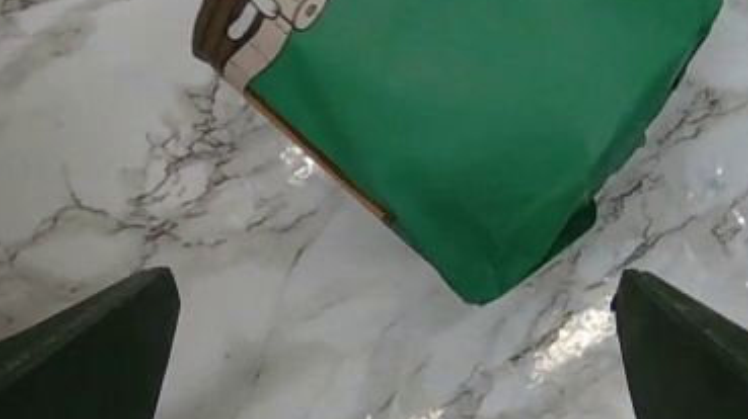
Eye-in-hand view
The distance separating the green snack bag at pixel <455, 17> from the fingertips is 77 mm.
